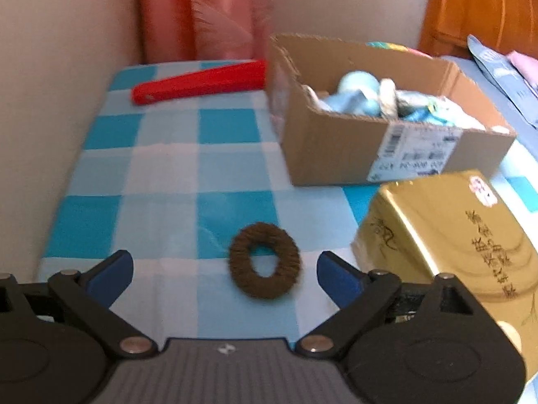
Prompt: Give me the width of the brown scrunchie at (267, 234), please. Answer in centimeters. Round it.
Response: 4cm.

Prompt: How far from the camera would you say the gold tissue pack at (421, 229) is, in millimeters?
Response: 124mm.

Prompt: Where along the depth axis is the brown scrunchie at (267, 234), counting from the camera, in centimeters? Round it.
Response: 19cm.

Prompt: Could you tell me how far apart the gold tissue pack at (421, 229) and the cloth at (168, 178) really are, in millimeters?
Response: 177mm.

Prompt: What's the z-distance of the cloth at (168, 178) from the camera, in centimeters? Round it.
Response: 23cm.

